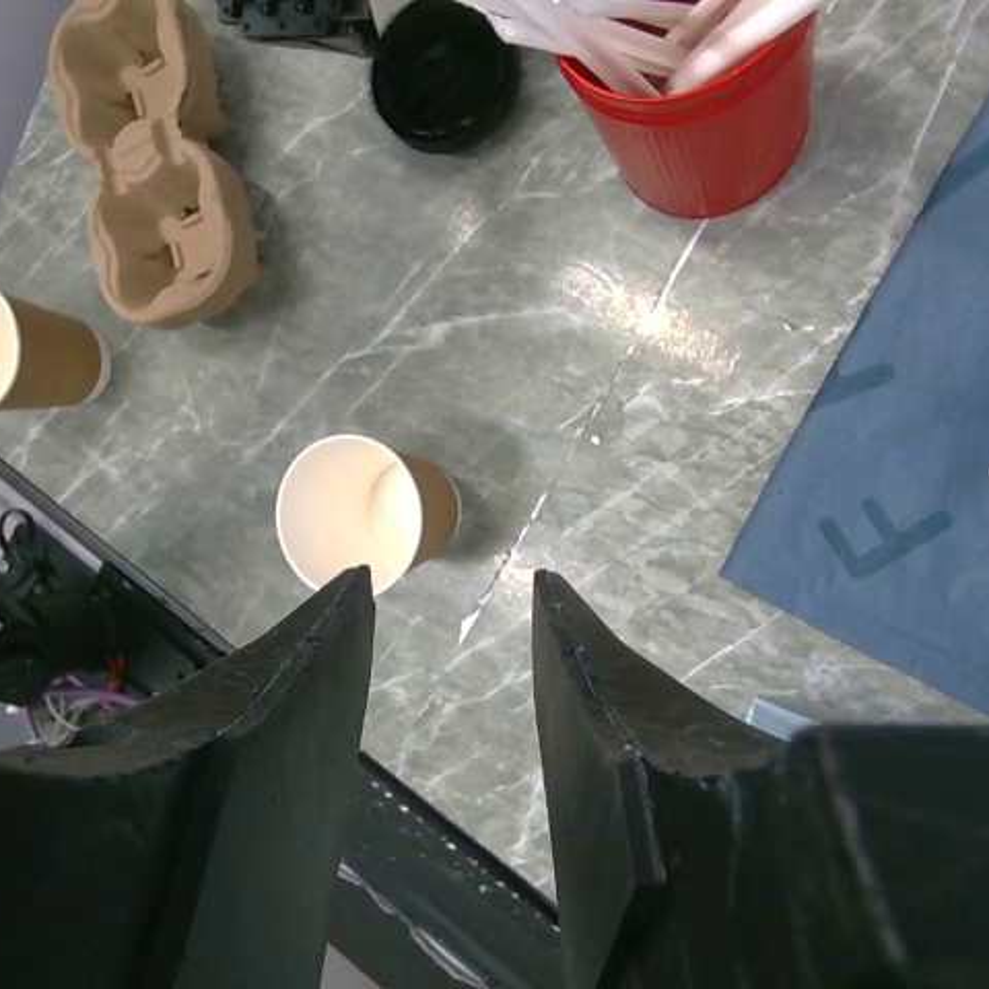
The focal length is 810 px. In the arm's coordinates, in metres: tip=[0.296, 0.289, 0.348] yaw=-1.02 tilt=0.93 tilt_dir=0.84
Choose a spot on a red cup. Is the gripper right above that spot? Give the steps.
Red cup: pixel (705, 149)
Where the gripper would land: (685, 522)
Gap right in the picture ~ 0.023 m
Gap up in the picture ~ 0.169 m
Picture right, in the arm's axes = (cos(yaw), sin(yaw)) = (cos(-1.02), sin(-1.02)) = (0.523, -0.852)
Picture up, in the arm's axes = (-sin(yaw), cos(yaw)) = (0.852, 0.523)
Move = gap right * picture right + gap up * picture up = 0.023 * (0.523, -0.852) + 0.169 * (0.852, 0.523) = (0.156, 0.069) m
New position = tip + move = (0.296, 0.289) + (0.156, 0.069) = (0.452, 0.358) m
Length of the move = sqrt(0.156**2 + 0.069**2) = 0.171 m
Lined up (within 0.02 m)? 0.171 >= 0.02, so no
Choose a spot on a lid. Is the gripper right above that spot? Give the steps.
Lid: pixel (446, 81)
Where the gripper would land: (685, 522)
Gap right in the picture ~ -0.138 m
Gap up in the picture ~ 0.268 m
Picture right, in the arm's axes = (cos(yaw), sin(yaw)) = (cos(-1.02), sin(-1.02)) = (0.523, -0.852)
Picture up, in the arm's axes = (-sin(yaw), cos(yaw)) = (0.852, 0.523)
Move = gap right * picture right + gap up * picture up = -0.138 * (0.523, -0.852) + 0.268 * (0.852, 0.523) = (0.156, 0.258) m
New position = tip + move = (0.296, 0.289) + (0.156, 0.258) = (0.452, 0.547) m
Length of the move = sqrt(0.156**2 + 0.258**2) = 0.301 m
Lined up (within 0.02 m)? 0.301 >= 0.02, so no
